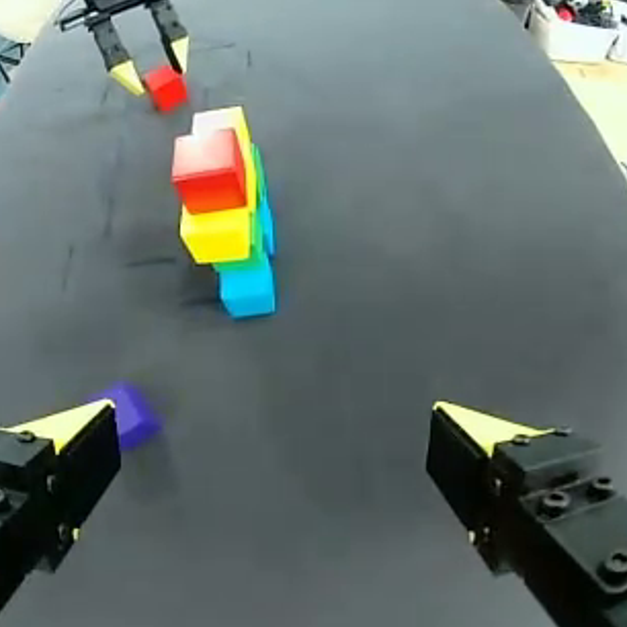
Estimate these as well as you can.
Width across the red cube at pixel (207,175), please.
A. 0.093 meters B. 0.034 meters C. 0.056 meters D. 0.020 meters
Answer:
B
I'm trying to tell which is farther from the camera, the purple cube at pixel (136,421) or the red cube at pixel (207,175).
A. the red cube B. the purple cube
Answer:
B
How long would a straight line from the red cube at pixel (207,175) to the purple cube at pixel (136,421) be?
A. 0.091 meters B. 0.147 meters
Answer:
B
